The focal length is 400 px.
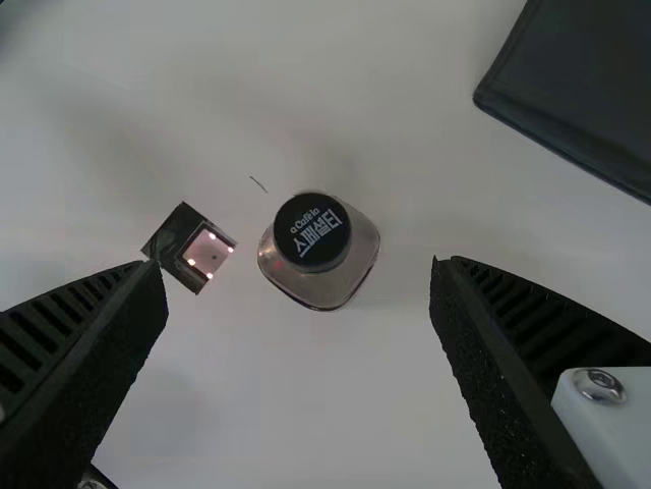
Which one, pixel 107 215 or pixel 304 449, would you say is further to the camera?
pixel 107 215

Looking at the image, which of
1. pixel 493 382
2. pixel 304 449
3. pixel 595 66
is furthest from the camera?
pixel 304 449

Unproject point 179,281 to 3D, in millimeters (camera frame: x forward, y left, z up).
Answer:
(358, 132, -34)

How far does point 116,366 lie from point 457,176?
13.24 inches

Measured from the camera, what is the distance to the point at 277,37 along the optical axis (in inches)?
15.90

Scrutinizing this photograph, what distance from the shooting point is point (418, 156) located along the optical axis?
1.219 feet

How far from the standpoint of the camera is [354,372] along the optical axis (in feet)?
1.10

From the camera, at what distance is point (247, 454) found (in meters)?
0.33

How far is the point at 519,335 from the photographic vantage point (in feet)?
0.26

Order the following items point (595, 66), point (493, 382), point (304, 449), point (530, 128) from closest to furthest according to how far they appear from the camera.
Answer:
point (493, 382), point (595, 66), point (304, 449), point (530, 128)

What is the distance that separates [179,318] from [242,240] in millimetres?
87

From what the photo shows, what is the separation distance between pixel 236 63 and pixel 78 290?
1.191 feet

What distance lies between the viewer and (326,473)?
1.049 ft

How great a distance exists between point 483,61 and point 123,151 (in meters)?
0.36

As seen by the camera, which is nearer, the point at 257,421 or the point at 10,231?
the point at 257,421

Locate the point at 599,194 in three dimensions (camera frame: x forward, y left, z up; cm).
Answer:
(35.7, -24.7, 4.5)

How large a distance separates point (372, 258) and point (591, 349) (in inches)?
6.61

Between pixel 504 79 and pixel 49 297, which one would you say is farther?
pixel 504 79

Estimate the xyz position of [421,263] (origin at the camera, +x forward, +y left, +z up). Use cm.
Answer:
(35.1, -8.4, -1.7)

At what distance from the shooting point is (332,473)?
320mm

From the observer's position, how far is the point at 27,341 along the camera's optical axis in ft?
0.25

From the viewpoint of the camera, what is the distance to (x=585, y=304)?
1.110 feet

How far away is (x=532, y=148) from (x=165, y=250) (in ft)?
1.15
